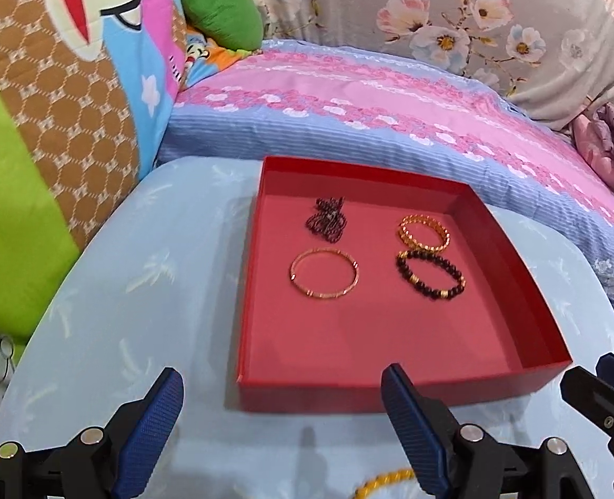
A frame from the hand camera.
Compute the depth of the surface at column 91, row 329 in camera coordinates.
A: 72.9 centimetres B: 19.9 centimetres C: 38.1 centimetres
B
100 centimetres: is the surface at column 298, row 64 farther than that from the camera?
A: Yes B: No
B
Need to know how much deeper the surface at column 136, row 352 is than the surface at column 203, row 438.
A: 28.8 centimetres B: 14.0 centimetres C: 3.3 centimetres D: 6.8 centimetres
C
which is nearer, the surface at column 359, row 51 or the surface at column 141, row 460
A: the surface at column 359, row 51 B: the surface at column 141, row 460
B
